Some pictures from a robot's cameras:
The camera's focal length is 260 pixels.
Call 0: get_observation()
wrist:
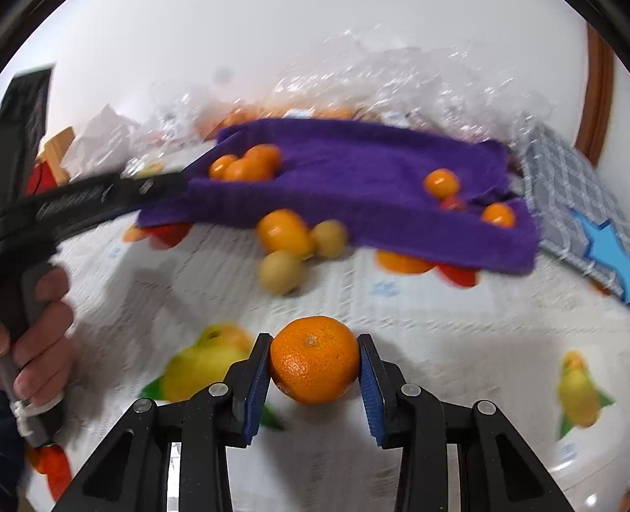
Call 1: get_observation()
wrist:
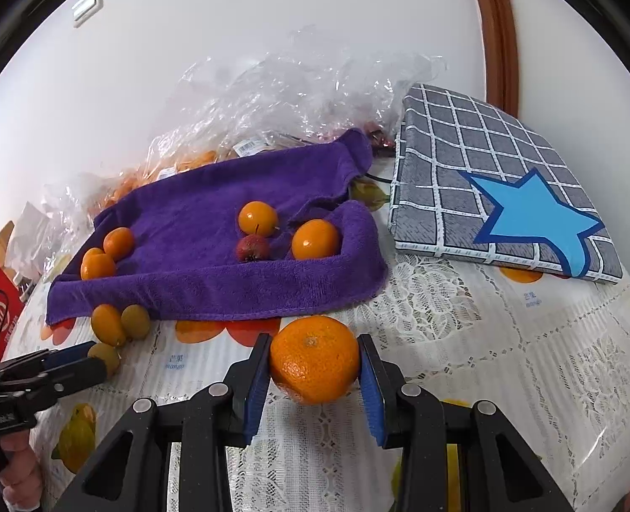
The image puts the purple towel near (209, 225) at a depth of 25.4 cm.
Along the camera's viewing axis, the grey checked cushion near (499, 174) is 21.3 cm out.
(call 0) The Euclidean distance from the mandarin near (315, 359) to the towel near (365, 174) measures 22.3 cm.
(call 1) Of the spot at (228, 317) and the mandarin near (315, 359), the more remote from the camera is the spot at (228, 317).
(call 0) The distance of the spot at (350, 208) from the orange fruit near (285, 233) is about 4.9 cm.
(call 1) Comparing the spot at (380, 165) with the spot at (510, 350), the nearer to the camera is the spot at (510, 350).
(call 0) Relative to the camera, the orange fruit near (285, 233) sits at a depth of 16.9 cm.
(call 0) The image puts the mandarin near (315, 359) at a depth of 9.3 cm.
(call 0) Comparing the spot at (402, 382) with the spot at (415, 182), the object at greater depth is the spot at (415, 182).
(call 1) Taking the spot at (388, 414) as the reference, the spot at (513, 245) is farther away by 7.7 cm.
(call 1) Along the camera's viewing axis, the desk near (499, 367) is 10.7 cm out.
